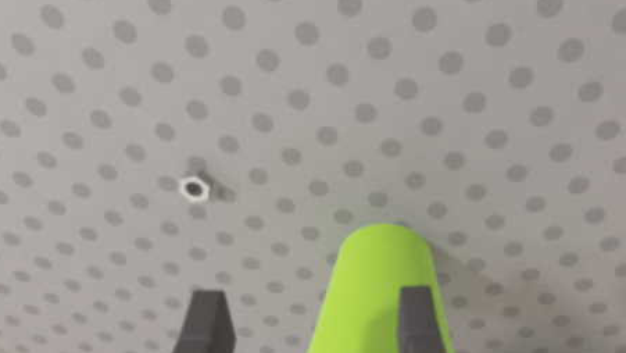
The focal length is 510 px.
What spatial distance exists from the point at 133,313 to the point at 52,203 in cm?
8.1

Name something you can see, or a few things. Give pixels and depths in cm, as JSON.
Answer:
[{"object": "cup", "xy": [364, 342], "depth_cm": 17.4}, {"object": "nut", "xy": [193, 191], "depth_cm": 24.0}]

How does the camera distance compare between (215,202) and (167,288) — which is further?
(167,288)

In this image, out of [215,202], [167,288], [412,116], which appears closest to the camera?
[412,116]

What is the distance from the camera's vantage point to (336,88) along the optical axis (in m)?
0.20

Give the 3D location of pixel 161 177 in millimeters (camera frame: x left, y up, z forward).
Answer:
(70, 0, 242)

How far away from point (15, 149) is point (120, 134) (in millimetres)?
53

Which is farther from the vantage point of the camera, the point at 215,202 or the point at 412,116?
the point at 215,202

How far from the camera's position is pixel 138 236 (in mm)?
266

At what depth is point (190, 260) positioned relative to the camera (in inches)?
10.64

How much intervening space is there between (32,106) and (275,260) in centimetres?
12.9

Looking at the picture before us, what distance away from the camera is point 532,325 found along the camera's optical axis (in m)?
0.26

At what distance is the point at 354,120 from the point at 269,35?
47 millimetres

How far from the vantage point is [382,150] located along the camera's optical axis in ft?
0.71

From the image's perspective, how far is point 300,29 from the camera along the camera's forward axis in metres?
0.19

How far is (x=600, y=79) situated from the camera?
7.28 inches

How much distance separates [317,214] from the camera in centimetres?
24.1

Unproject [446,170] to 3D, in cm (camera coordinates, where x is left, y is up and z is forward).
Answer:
(-5.8, 0.3, 21.7)
